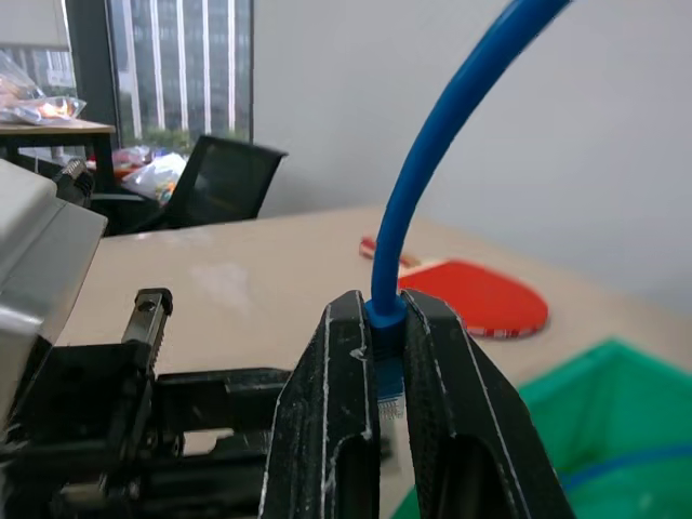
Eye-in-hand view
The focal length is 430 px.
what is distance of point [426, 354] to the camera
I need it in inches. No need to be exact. Around 3 in.
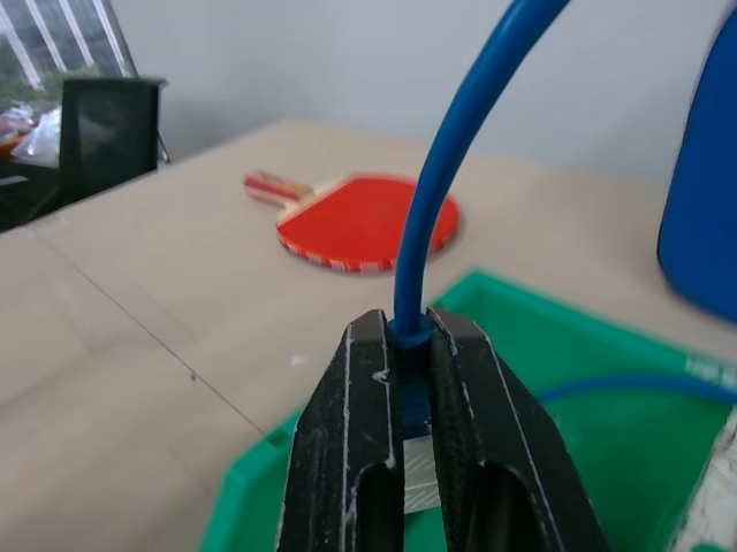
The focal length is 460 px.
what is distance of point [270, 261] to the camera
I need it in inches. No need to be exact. Around 16 in.
